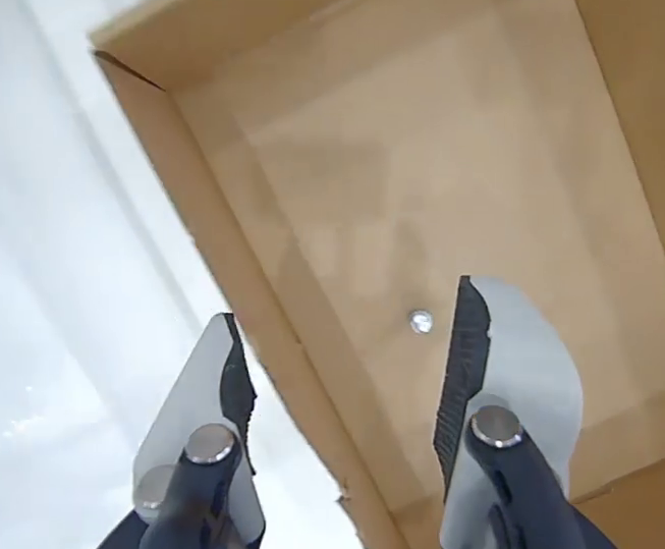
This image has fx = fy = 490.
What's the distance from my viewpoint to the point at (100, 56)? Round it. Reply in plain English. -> The camera depth at the point at (100, 56) is 20 cm.
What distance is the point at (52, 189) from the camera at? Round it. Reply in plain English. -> In this image, the depth of the point at (52, 189) is roughly 28 cm.
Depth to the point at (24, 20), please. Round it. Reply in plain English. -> Along the camera's viewing axis, the point at (24, 20) is 27 cm out.
